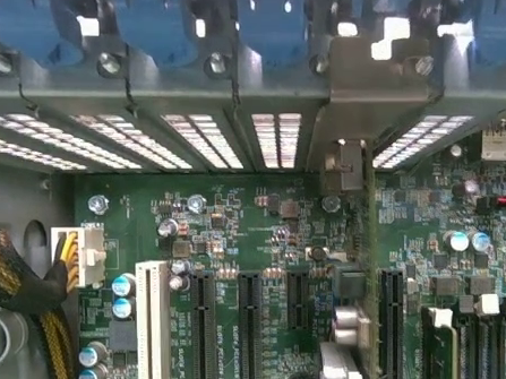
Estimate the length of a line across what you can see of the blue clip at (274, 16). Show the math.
True size ≈ 1.2 cm
Edges: (238, 18), (306, 15)
Apparent size = √((306 - 238)² + (18 - 15)²) = 68 px
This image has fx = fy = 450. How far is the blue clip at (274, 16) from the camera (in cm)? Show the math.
Distance = focal length × true size / apparent size = 450 × 1.2 / 68 = 7.9 cm
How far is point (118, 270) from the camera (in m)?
0.193
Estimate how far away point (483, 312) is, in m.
0.184
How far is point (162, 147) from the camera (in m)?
0.138
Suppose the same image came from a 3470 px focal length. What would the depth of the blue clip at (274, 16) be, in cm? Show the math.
Distance = focal length × true size / apparent size = 3470 × 1.2 / 68 = 61.2 cm
